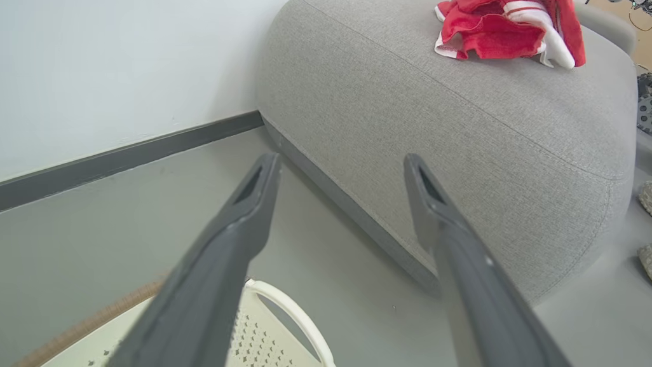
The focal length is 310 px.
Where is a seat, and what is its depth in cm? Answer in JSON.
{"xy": [440, 119], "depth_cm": 35.4}
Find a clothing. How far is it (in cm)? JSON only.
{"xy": [506, 4], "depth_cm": 36.2}
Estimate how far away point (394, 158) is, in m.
0.397
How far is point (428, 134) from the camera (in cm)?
36.2
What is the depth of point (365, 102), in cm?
40.4
